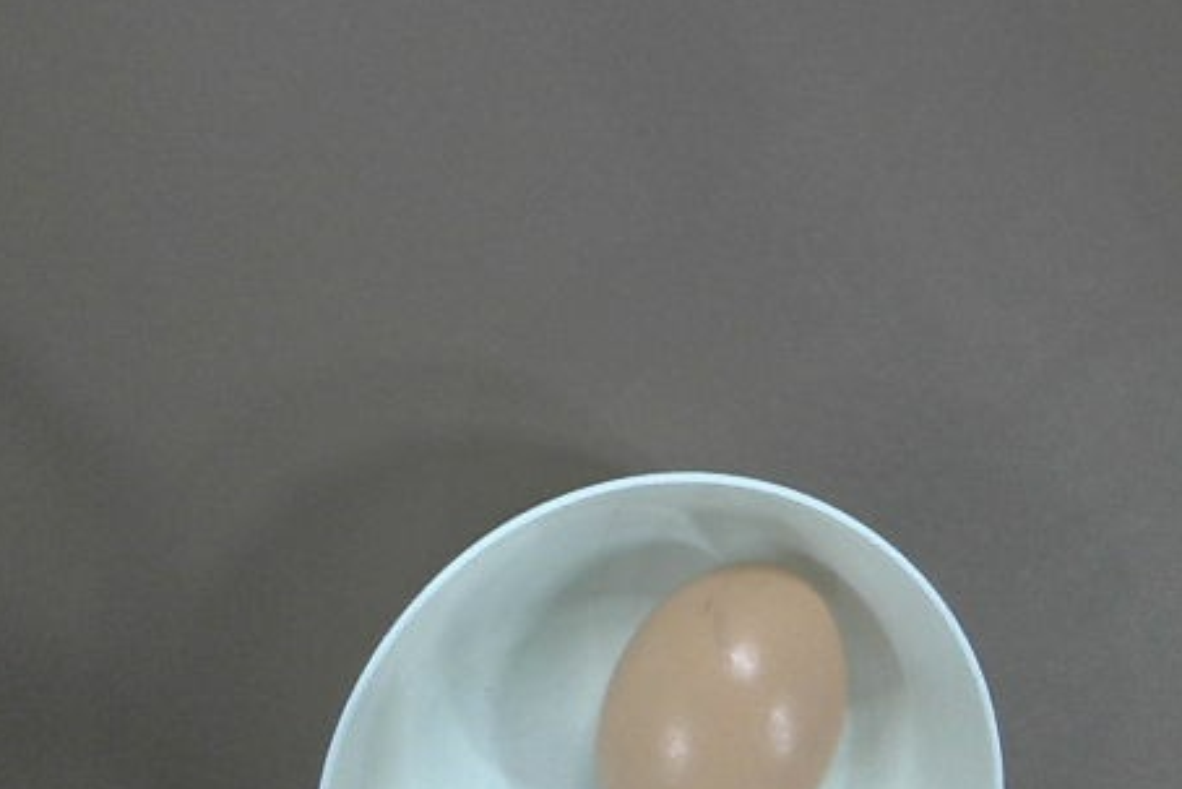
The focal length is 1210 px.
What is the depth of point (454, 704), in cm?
23.5
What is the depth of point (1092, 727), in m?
0.27
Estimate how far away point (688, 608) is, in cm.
22.1
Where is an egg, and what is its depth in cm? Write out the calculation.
Pixel: (722, 717)
Endpoints: (616, 673), (827, 769)
Apparent size = √((827 - 616)² + (769 - 673)²) = 232 px
Physical size ≈ 4.1 cm
Depth = focal length · physical size / apparent size = 1210 · 4.1 / 232 = 21.4 cm
